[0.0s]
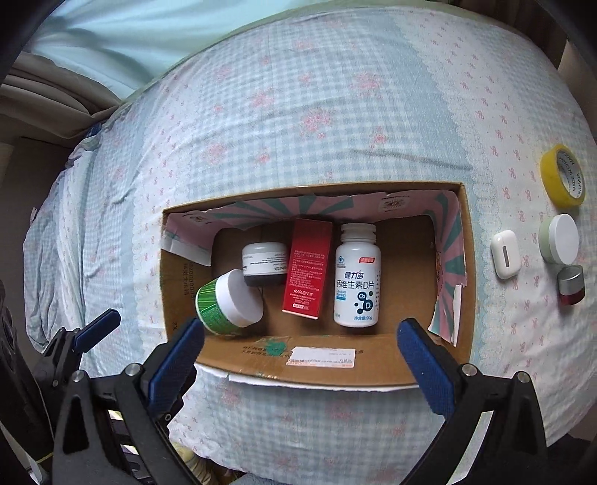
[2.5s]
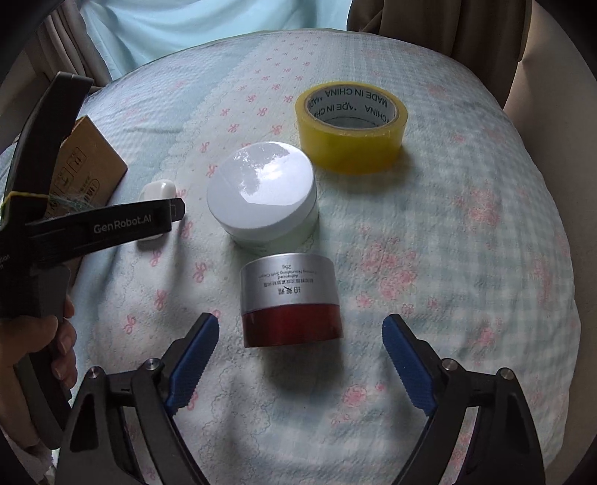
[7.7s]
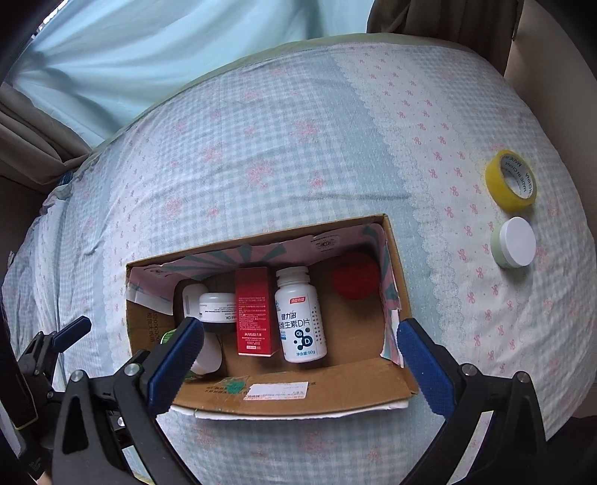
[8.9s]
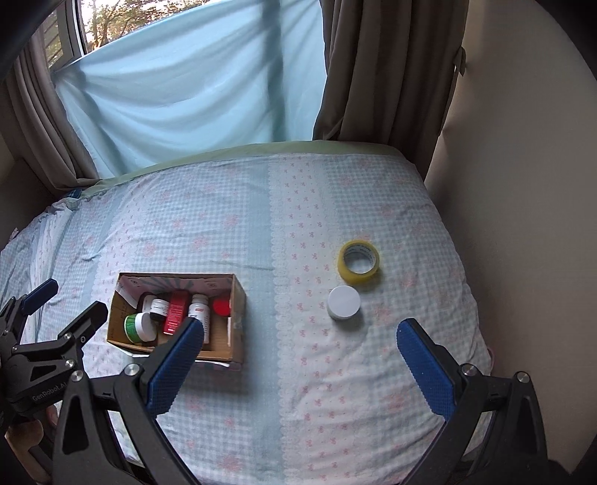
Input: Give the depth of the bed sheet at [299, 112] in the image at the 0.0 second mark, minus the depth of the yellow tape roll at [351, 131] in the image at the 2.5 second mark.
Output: 0.146 m
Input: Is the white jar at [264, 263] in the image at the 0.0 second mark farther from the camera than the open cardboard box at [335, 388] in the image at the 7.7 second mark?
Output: Yes
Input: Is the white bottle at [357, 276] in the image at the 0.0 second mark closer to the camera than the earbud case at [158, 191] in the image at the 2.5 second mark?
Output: No
